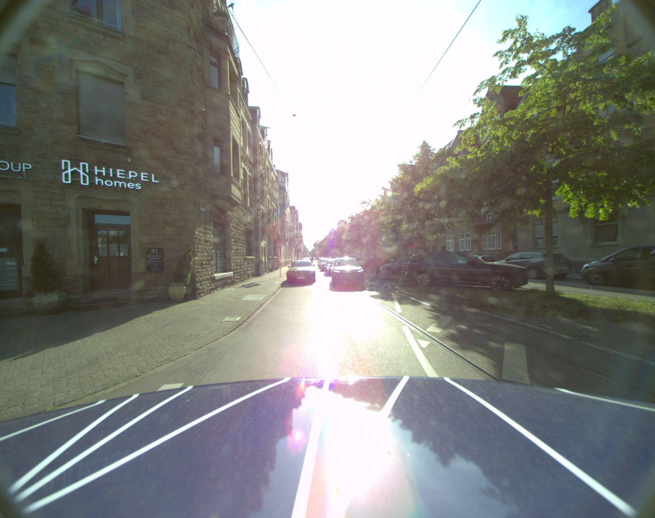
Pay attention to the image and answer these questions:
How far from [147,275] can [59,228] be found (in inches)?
95.5

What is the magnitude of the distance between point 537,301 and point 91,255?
1373cm

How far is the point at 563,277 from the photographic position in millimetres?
13575

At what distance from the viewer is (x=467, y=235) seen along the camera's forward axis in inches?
1032

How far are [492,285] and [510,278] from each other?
634 millimetres

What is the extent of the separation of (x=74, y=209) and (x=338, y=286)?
1061 centimetres

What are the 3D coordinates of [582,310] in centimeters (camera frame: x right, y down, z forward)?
(636, 123, 576)

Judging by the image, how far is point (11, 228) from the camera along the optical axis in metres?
6.46

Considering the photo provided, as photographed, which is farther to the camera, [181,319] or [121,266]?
[121,266]

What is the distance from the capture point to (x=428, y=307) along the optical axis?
739 centimetres

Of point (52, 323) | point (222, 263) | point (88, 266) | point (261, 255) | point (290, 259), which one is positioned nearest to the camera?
point (52, 323)

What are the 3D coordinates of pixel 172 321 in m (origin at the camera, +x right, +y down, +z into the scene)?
(-4.22, 1.60, 6.20)

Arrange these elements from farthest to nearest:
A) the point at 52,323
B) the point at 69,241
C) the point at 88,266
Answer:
1. the point at 88,266
2. the point at 69,241
3. the point at 52,323

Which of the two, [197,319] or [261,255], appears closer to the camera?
[197,319]

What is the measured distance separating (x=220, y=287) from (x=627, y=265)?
1752 centimetres

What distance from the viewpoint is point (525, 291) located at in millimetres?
9720

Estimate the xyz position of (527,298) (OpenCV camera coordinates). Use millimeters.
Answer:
(6543, 1204, 7570)

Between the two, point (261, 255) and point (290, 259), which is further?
point (290, 259)

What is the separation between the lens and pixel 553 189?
6348 millimetres

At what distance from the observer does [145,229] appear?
7548mm

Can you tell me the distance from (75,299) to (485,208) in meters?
12.1

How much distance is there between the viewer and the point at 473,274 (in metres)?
9.29

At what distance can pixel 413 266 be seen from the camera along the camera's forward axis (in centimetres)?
1096
